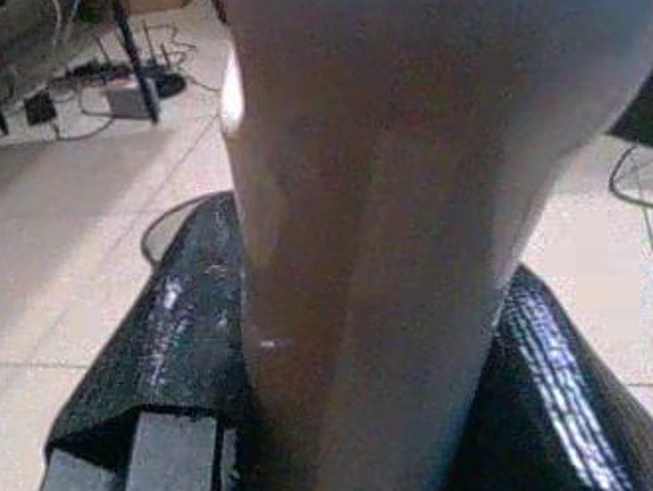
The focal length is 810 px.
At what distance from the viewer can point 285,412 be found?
0.063 m

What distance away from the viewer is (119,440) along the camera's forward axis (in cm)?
6.2

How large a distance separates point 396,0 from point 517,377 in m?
0.033

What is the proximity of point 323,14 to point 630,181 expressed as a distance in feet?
5.060

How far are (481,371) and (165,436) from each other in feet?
0.088

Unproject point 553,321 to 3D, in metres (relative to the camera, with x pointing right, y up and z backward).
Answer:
(0.020, -0.007, -0.074)

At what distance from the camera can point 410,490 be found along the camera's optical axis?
0.232 ft

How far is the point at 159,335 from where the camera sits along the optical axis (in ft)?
0.219

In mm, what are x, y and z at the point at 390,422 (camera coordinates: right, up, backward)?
(5, -13, -63)

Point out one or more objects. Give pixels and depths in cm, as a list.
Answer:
- broom handle (418, 101): 5.7 cm

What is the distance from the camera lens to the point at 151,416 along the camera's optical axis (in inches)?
2.46

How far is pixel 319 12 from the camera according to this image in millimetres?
54

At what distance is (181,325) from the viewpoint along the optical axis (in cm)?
6.7

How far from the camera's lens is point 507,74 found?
0.184ft
